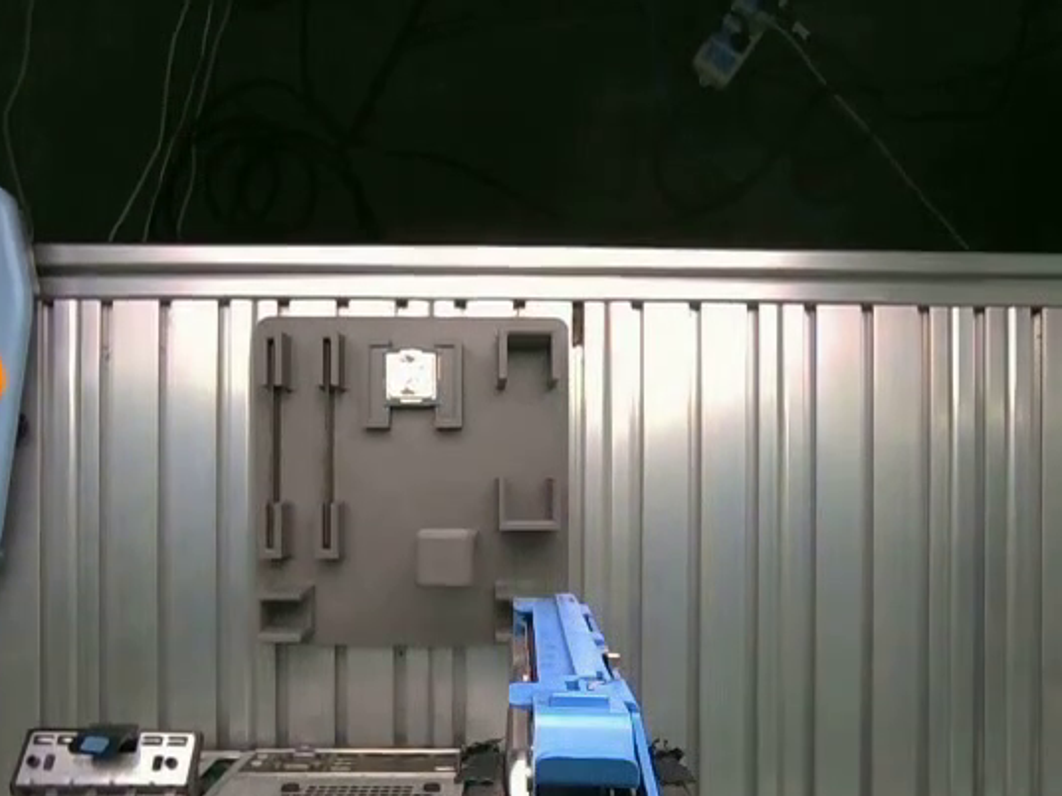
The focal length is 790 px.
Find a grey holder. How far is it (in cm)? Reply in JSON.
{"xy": [411, 436], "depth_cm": 51.9}
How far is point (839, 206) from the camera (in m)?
1.376
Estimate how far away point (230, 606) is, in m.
0.525
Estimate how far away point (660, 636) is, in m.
0.531
